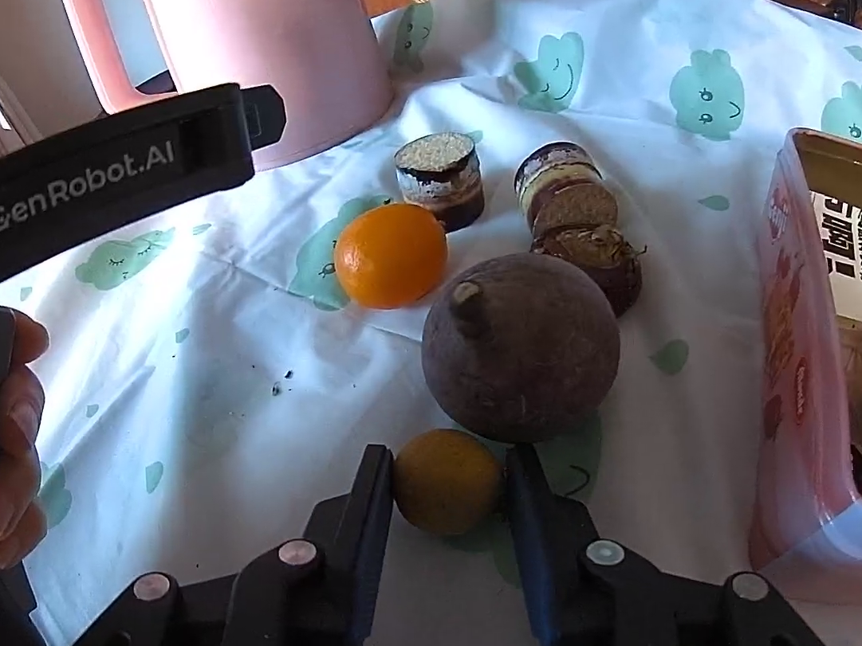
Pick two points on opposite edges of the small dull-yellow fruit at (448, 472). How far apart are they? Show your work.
True size ≈ 2.7 cm
Edges: (448, 428), (448, 537)
Size in the image = 537 - 428 = 109 px
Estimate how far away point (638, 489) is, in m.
0.117
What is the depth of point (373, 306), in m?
0.168
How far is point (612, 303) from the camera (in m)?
0.146
